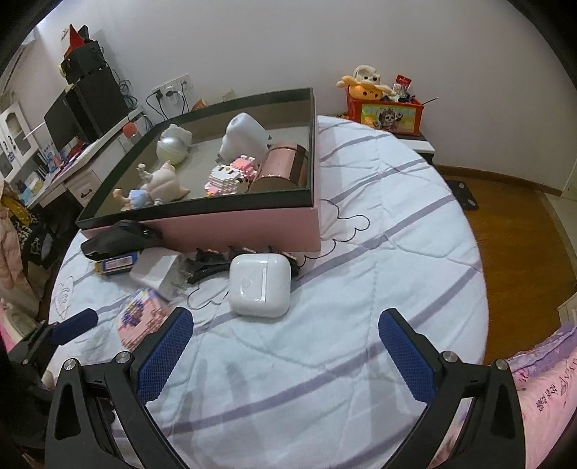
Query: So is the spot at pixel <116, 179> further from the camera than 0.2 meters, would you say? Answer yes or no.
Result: yes
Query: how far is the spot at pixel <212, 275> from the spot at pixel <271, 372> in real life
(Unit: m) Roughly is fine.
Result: about 0.09 meters
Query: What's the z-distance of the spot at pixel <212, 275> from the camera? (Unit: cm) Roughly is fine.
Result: about 17 centimeters
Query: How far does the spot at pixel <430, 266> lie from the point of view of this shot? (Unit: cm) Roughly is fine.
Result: about 14 centimeters
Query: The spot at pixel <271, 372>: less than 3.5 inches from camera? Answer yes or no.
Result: no
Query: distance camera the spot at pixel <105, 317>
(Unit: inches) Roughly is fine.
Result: about 6 inches
